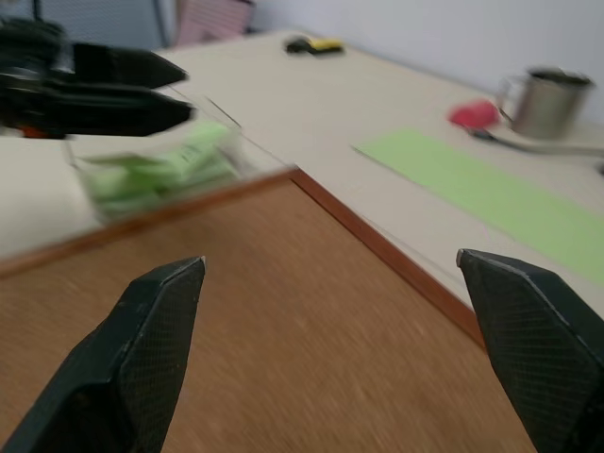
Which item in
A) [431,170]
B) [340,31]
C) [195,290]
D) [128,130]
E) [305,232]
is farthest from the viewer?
[340,31]

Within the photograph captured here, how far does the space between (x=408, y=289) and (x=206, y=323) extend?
0.444ft

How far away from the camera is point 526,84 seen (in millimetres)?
453

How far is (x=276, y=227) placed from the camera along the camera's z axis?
0.300 meters

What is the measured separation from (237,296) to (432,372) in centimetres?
12.7

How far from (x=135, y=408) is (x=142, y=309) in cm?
1.7

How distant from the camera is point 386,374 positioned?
8.15 inches

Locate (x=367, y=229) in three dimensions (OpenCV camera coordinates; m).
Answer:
(0.057, 0.001, 0.299)

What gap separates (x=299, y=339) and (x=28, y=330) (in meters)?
0.163

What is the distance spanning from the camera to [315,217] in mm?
313

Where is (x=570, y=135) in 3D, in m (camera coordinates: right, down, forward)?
(0.358, -0.123, 0.482)

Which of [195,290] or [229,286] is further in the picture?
[229,286]

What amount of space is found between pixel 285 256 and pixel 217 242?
0.179 ft

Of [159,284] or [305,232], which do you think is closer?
[159,284]

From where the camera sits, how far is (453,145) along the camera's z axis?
0.453m

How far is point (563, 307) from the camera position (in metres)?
0.066

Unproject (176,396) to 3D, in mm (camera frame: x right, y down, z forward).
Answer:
(-26, 36, 80)

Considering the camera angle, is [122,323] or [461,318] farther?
[461,318]

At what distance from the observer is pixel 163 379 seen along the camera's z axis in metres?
0.073

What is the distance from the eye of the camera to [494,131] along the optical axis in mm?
486

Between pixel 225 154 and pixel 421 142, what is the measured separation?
0.783 feet

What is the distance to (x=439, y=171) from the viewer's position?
40.3cm

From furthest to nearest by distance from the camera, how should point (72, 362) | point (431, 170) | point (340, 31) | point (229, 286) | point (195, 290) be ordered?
point (340, 31), point (431, 170), point (229, 286), point (195, 290), point (72, 362)
